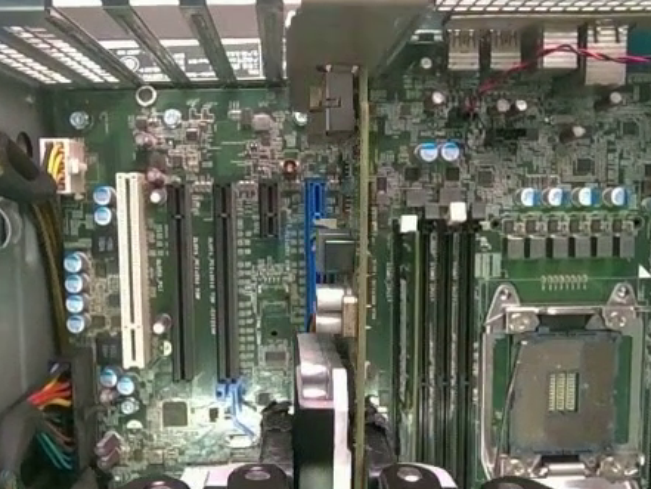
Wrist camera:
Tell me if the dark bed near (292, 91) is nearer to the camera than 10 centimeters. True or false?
No dark bed visible
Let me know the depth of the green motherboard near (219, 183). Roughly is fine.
~26 centimeters
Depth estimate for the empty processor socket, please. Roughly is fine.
~28 centimeters
